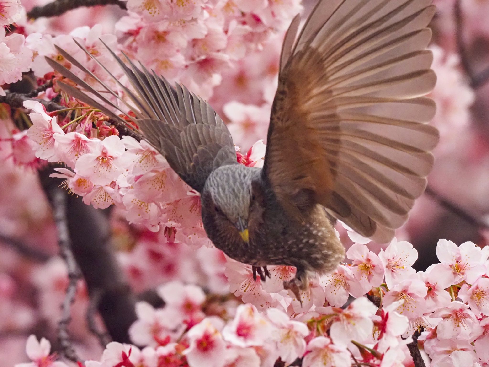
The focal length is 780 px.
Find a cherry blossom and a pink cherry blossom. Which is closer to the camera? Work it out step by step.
Cherry blossom: pixel (350, 321), depth: about 40.5 cm
Pink cherry blossom: pixel (43, 132), depth: about 47.5 cm
Depths: 40.5 < 47.5
Closer: cherry blossom
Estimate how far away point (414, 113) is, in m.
0.393
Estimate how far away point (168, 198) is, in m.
0.472
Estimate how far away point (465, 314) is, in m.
0.443
